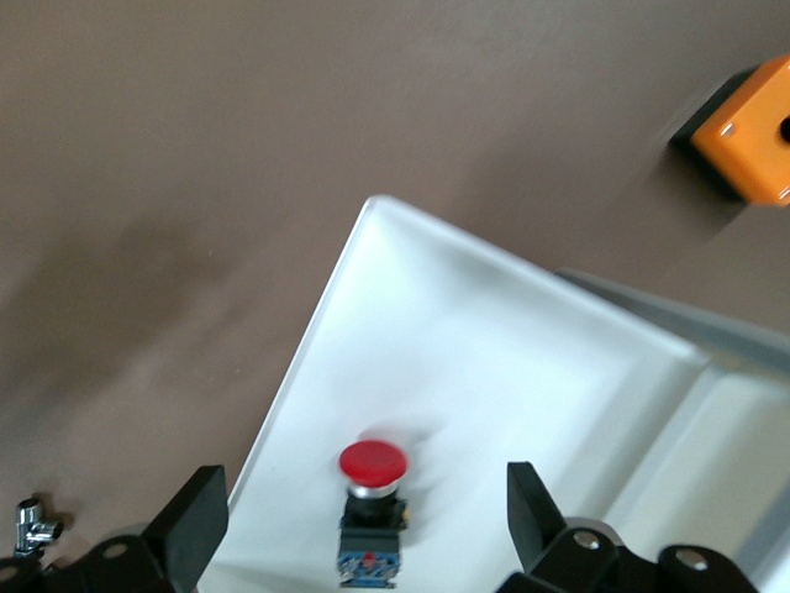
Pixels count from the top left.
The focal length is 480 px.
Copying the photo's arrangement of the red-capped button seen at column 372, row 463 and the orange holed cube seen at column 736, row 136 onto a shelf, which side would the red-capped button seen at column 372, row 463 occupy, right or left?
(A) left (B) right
A
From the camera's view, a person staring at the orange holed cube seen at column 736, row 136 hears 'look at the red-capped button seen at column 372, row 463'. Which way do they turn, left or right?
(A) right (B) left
B
